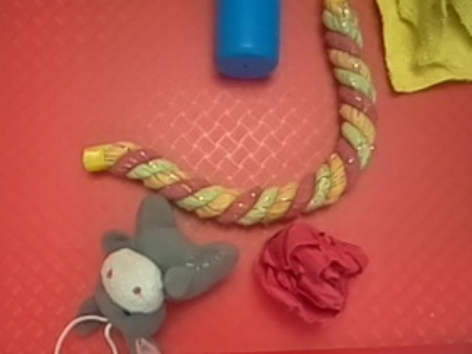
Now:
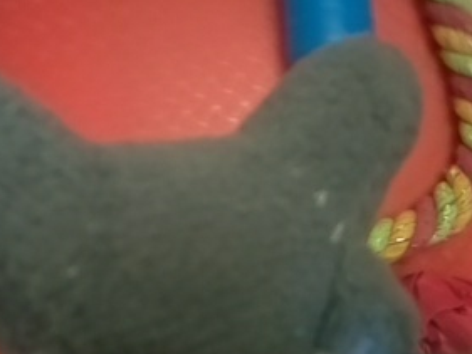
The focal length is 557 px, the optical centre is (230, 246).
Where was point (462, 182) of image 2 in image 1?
[337, 163]
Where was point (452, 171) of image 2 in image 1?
[332, 156]
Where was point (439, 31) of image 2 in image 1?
[332, 52]
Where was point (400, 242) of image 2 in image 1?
[283, 201]
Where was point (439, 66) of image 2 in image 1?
[332, 79]
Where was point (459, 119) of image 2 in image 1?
[342, 119]
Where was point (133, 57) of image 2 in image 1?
[104, 50]
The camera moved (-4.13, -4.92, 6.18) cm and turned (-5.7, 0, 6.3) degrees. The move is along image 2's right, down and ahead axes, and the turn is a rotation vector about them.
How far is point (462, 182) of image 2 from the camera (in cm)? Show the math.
In image 1: (337, 163)
Lens distortion: small
With the camera's turn undone = (337, 163) rotated by (5.7, 0, -6.3) degrees = (326, 94)
Disparity in x = 326 − 462 = -136 px
Pixels from centre = 326 − 230 = 96 px
Depth = (focal length × move right − pixels from centre × move ahead) ÷ disparity = (557 × (-4.13) − 96 × 6.18) ÷ (-136) = (-2300.41 − 593.28) ÷ (-136) = -2893.69 ÷ (-136) = 21.3 cm
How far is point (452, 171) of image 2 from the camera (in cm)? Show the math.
In image 1: (332, 156)
Lens distortion: small
With the camera's turn undone = (332, 156) rotated by (5.7, 0, -6.3) degrees = (320, 87)
Disparity in x = 320 − 452 = -132 px
Pixels from centre = 320 − 230 = 90 px
Depth = (focal length × move right − pixels from centre × move ahead) ÷ disparity = (557 × (-4.13) − 90 × 6.18) ÷ (-132) = (-2300.41 − 556.2) ÷ (-132) = -2856.61 ÷ (-132) = 21.6 cm
